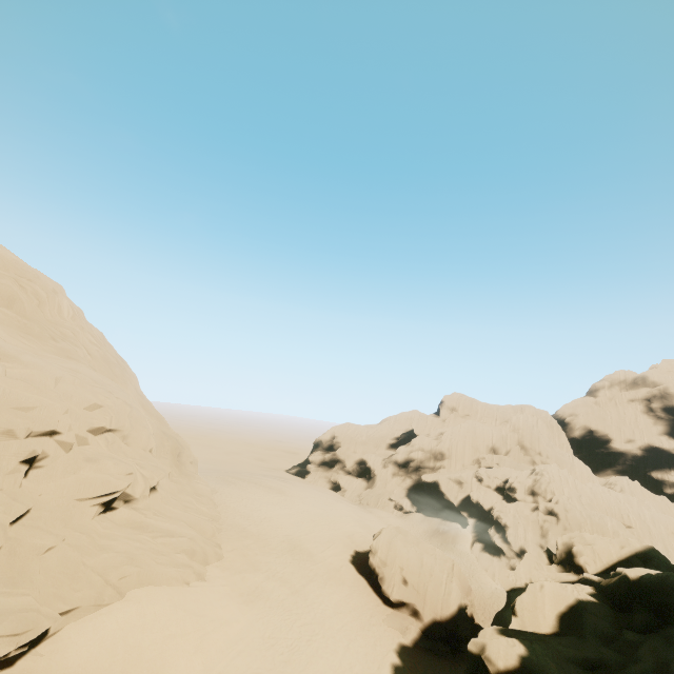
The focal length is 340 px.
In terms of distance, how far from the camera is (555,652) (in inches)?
343

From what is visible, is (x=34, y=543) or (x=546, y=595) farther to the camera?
(x=34, y=543)

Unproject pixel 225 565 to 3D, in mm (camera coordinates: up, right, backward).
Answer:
(-17041, -8304, -25188)

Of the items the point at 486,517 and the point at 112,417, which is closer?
the point at 112,417

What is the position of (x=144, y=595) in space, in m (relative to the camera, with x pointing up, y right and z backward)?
(-13.41, -9.97, -17.48)

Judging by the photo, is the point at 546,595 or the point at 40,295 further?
the point at 40,295

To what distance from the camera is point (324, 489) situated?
254 ft

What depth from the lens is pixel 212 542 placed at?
84.2 ft

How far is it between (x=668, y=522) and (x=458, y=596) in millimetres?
52527

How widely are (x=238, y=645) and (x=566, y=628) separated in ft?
60.2

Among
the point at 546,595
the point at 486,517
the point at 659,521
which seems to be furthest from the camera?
the point at 659,521

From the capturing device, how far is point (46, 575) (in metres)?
13.9

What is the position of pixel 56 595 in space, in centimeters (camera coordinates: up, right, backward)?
(-1051, -1141, -1370)

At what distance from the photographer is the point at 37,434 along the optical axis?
50.1ft

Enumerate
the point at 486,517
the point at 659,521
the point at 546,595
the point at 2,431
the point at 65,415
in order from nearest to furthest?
1. the point at 546,595
2. the point at 2,431
3. the point at 65,415
4. the point at 486,517
5. the point at 659,521

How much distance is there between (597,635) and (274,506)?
35.4m

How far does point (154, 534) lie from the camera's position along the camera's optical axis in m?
21.1

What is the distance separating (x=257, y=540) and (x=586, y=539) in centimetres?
2589

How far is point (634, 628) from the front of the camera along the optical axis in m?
9.31

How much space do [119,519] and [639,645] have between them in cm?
2365

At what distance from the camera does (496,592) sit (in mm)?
36562

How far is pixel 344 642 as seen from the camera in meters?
22.5

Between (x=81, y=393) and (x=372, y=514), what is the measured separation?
5161 centimetres
